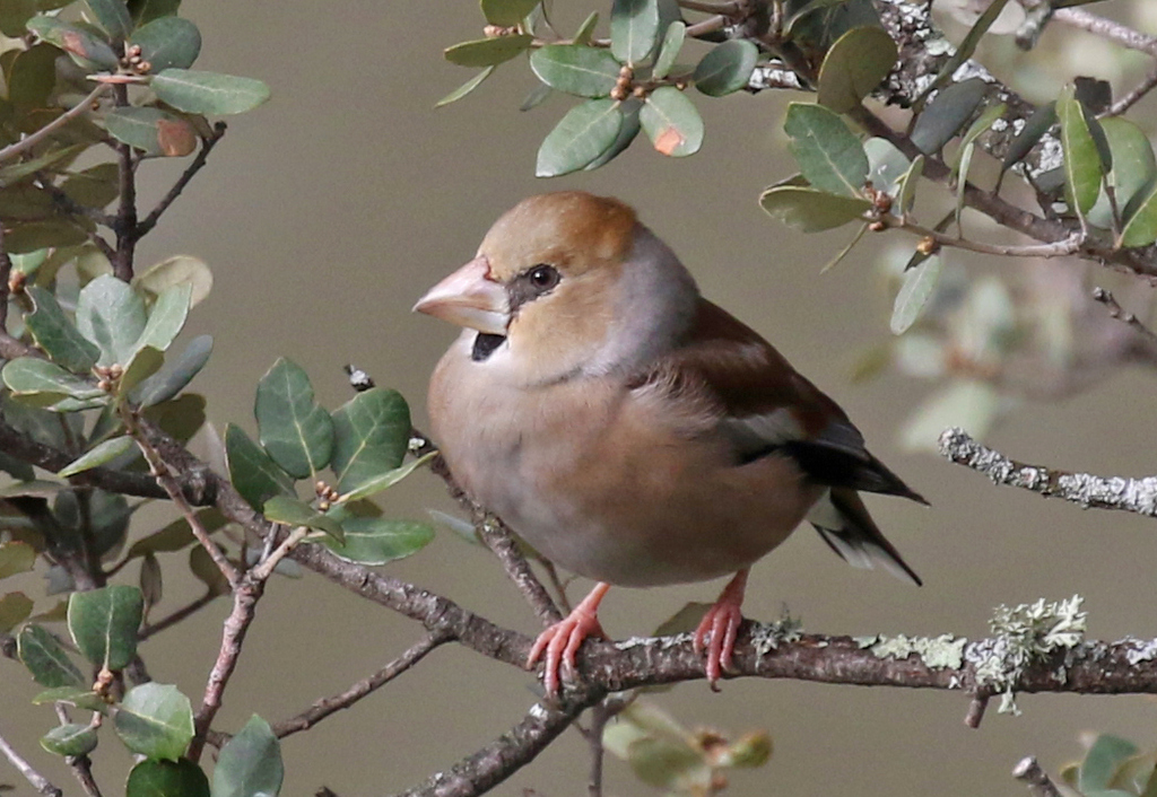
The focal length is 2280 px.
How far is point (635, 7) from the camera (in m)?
0.425
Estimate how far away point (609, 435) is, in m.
0.543
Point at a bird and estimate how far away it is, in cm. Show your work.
Position in the image: (636, 420)
Endpoints: (463, 268), (918, 583)
Apparent size = sqrt((918 - 463)**2 + (583 - 268)**2) = 553 px
Physical size ~ 13.5 cm
Distance from the camera = focal length * physical size / apparent size = 2280 * 13.5 / 553 = 55.7 cm
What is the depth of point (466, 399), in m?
0.561
